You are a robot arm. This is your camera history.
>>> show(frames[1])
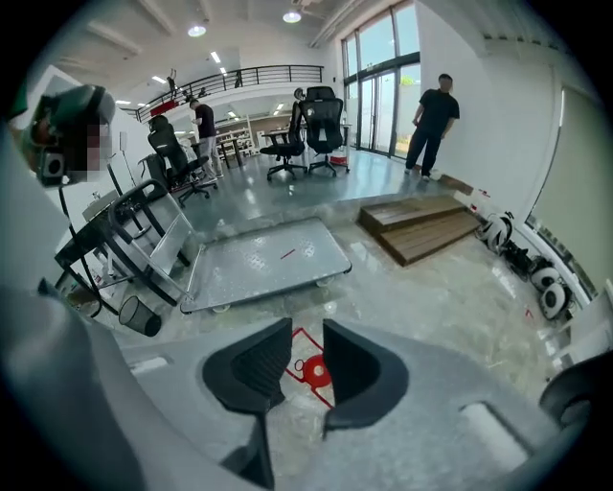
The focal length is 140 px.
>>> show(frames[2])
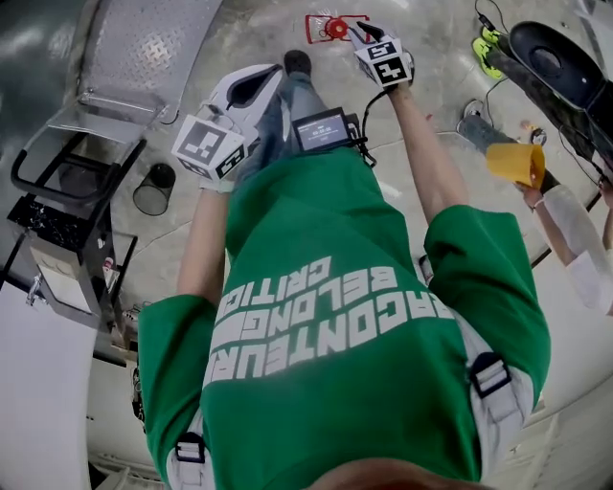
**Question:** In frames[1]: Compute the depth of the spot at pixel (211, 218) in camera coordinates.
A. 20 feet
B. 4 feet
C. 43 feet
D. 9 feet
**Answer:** B

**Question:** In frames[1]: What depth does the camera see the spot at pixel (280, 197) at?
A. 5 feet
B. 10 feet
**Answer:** A

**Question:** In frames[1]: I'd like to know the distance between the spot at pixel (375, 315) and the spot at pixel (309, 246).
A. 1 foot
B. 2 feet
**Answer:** B

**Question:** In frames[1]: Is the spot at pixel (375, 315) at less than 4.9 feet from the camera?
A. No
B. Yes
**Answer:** B

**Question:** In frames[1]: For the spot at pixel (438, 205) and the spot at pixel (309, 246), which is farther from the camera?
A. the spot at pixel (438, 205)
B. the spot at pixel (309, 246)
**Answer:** A

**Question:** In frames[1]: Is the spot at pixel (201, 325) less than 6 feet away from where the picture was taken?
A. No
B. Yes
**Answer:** B

